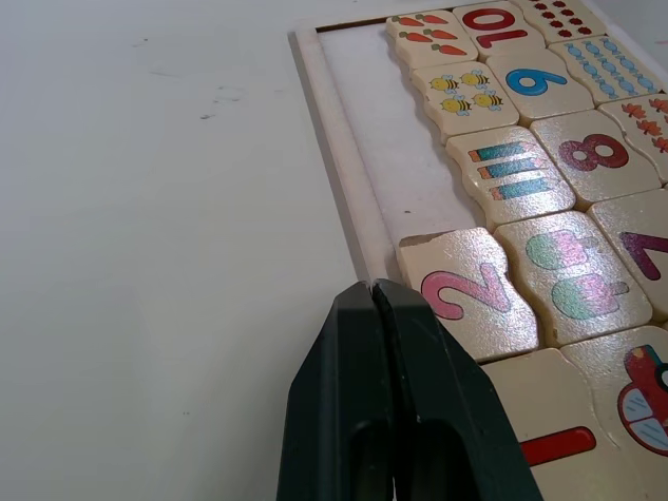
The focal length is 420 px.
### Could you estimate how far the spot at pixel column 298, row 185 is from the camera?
13.6 centimeters

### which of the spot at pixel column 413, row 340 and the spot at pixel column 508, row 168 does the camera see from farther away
the spot at pixel column 508, row 168

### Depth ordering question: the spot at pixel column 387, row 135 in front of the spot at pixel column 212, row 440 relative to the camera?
no

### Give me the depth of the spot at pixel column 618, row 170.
12.8 centimeters

